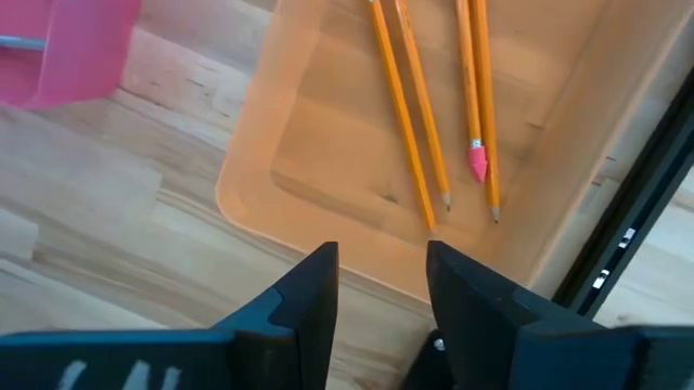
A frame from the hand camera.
[request] Does the TCP fall short of the long orange wooden pencil located at 483,72 after 0.1 meters along its heading?
A) Yes
B) No
[reply] A
[request] How do I reposition the tool tip sideways and up or down so it's aimed at the long orange wooden pencil located at 483,72?
A) 0.07 meters left, then 0.05 meters up
B) 0.07 meters right, then 0.05 meters up
C) 0.07 meters left, then 0.05 meters down
D) 0.07 meters right, then 0.05 meters down
[reply] B
